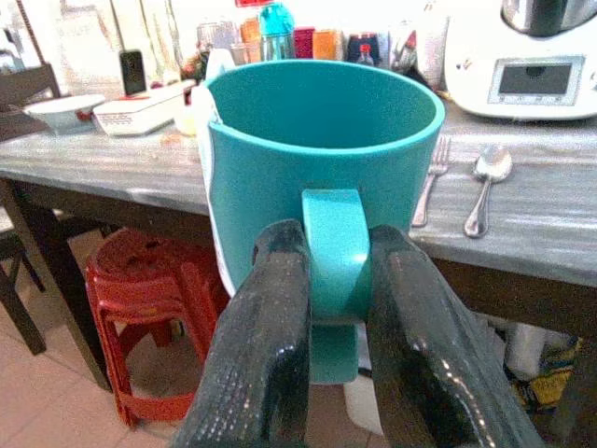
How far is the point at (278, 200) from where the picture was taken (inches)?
3.9 inches.
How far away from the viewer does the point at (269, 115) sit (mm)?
158 millimetres.
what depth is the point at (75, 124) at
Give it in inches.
32.4 inches.
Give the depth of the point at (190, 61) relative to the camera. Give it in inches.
38.0 inches.
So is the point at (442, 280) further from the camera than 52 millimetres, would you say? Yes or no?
Yes.
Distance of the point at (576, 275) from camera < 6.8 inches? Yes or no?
No.
